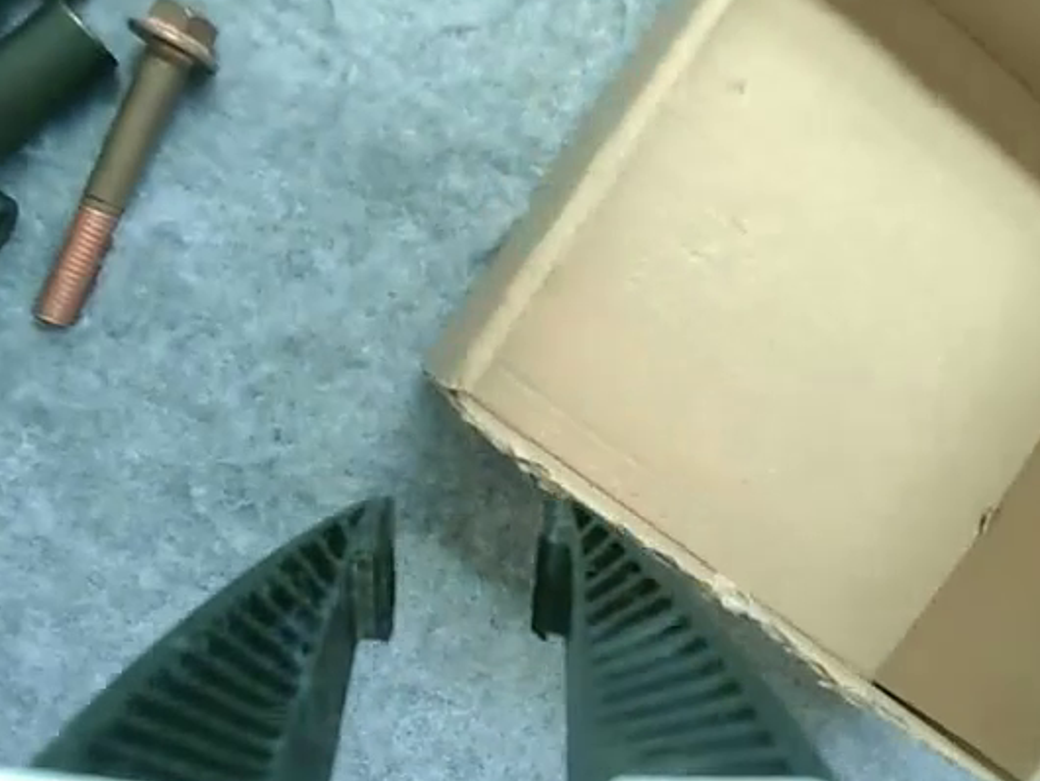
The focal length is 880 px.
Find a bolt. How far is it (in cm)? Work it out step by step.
Position in the image: (122, 154)
Edges: (85, 302), (185, 4)
Size in the image = √((185 − 85)² + (302 − 4)²) = 314 px
True size ≈ 6.9 cm
Depth = focal length × true size / size in the image = 880 × 6.9 / 314 = 19.3 cm
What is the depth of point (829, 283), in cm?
22.7
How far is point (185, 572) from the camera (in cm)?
20.9
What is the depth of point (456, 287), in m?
0.214
